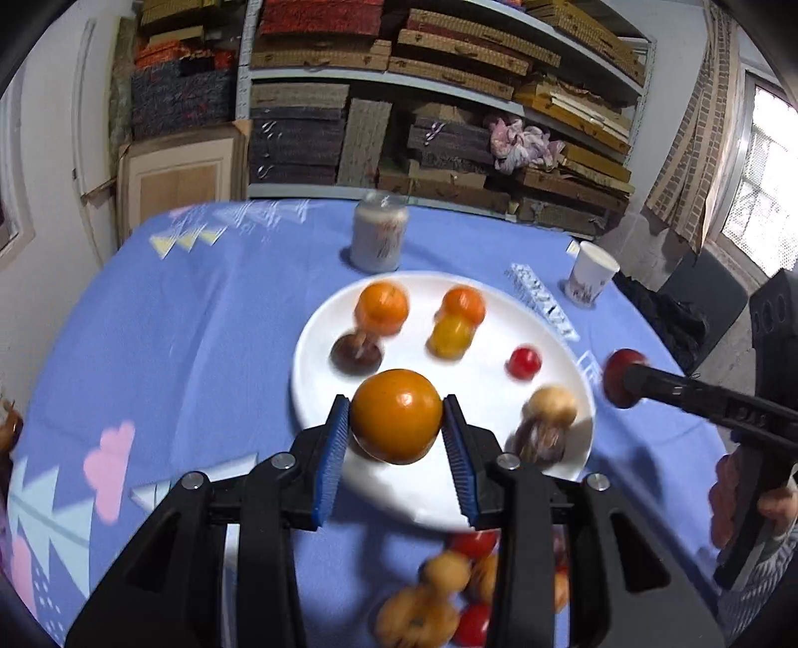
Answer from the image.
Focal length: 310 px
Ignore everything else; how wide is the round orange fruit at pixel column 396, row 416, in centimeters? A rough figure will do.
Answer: Around 3 cm across.
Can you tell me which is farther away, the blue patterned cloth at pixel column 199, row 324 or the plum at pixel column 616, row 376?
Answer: The more distant is the blue patterned cloth.
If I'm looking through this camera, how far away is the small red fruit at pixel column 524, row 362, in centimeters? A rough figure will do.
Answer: Depth: 27 cm.
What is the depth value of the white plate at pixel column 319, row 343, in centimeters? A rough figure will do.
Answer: 25 cm, roughly.
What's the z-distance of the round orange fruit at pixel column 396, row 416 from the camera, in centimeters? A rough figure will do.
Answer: 11 cm.
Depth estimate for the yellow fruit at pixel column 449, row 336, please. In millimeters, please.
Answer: Around 267 mm.
